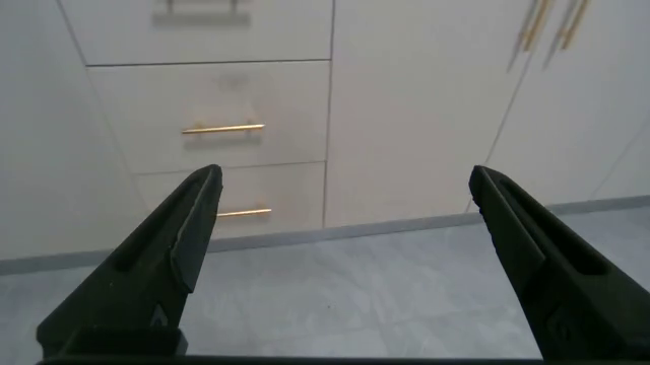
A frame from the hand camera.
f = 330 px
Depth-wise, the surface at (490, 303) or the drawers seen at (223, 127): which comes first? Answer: drawers seen at (223, 127)
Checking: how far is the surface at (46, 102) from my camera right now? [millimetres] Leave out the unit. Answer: 561
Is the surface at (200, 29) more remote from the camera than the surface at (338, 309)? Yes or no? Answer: No
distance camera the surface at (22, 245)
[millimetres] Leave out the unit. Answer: 783
